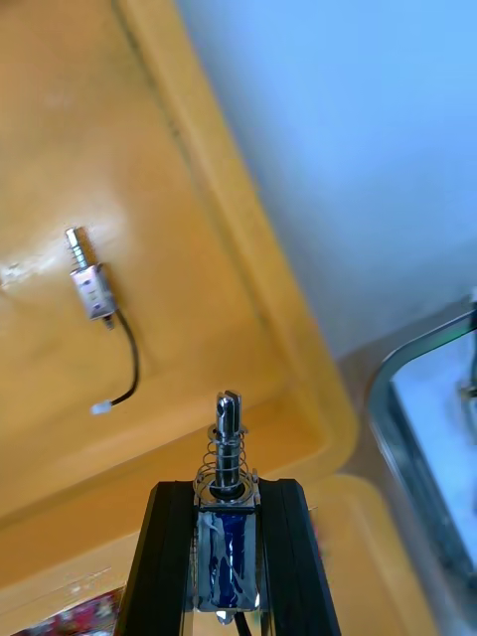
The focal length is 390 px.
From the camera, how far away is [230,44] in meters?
0.212

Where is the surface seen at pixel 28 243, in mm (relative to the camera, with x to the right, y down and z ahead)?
(-119, -38, 231)

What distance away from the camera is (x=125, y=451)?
0.266m

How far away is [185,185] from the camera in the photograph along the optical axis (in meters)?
0.226

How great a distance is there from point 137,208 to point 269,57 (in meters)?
0.112

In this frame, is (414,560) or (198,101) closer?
(198,101)

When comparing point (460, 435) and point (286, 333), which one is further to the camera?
point (460, 435)

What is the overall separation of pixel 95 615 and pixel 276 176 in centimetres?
33.1

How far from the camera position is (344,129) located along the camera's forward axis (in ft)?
0.737

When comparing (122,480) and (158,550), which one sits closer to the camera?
(158,550)

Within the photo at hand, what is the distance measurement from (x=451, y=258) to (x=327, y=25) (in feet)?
0.508

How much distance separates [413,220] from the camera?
0.782 feet

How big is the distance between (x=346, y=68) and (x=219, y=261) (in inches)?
5.12

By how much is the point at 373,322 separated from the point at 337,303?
0.028 m

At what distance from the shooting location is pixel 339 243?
0.240m

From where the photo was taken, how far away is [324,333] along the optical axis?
255 mm

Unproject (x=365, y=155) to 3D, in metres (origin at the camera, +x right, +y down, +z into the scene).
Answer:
(0.080, -0.090, 0.228)

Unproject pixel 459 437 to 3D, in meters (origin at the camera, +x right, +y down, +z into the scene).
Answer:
(0.163, 0.091, 0.273)

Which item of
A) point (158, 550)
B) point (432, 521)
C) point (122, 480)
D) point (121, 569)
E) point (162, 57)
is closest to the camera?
point (158, 550)

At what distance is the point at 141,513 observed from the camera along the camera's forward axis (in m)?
0.217

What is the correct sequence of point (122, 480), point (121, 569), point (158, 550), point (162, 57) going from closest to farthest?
point (158, 550) < point (162, 57) < point (121, 569) < point (122, 480)

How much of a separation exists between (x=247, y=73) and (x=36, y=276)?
171 millimetres

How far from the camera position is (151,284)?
9.44 inches
